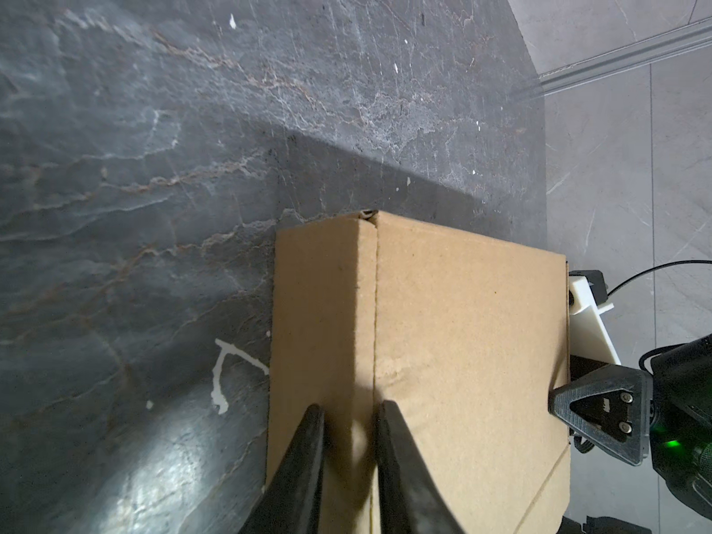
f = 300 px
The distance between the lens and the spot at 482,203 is 33cm.
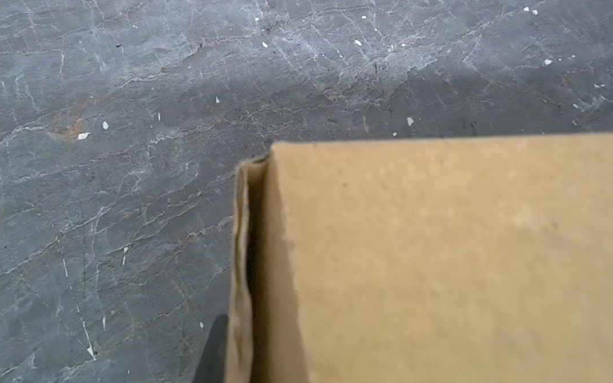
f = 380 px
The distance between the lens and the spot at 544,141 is 9cm.
